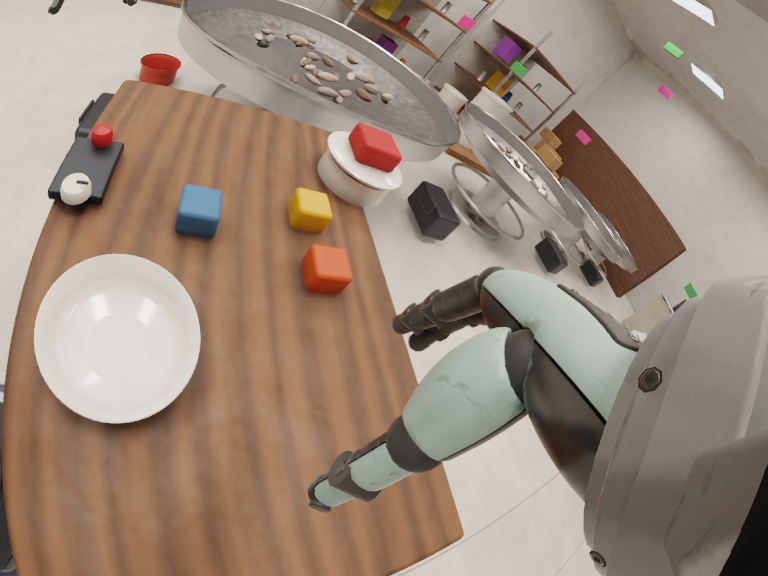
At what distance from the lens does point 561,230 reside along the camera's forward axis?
7.879ft

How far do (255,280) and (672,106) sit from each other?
9902 mm

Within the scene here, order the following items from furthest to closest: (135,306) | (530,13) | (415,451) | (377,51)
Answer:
(530,13) → (377,51) → (135,306) → (415,451)

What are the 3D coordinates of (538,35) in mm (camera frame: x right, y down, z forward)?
(3168, -5177, 5089)

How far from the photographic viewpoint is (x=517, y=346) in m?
0.074

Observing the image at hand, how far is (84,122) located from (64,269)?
1.298 metres

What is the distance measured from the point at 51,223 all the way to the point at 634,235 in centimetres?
753.8

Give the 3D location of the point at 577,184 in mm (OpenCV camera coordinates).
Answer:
(4328, -2315, 6494)

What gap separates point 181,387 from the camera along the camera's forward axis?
26.6cm

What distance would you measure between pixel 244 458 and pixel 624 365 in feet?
1.182

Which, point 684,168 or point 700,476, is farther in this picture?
point 684,168

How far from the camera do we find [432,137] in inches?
74.36

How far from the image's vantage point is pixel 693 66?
3.680m

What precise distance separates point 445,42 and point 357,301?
7.220 metres

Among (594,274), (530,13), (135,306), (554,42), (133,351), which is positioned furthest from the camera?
(554,42)

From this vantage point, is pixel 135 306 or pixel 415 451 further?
pixel 135 306

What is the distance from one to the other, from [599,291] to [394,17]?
5.812 metres

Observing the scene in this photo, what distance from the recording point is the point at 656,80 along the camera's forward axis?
5588mm

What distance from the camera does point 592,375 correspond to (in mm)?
53

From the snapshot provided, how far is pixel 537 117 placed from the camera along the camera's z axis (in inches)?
307.04

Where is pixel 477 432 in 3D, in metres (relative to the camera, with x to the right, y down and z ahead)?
(0.023, 0.035, 0.075)

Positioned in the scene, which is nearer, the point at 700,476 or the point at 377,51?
the point at 700,476

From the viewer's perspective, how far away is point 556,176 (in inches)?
246.27
